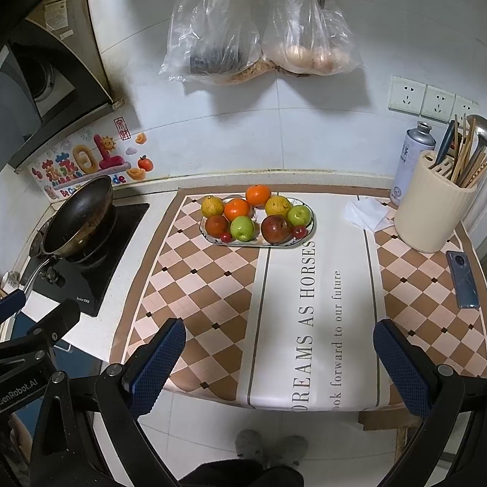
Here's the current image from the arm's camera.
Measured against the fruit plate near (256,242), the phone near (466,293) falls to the right in the image.
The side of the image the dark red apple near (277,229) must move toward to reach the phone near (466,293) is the right.
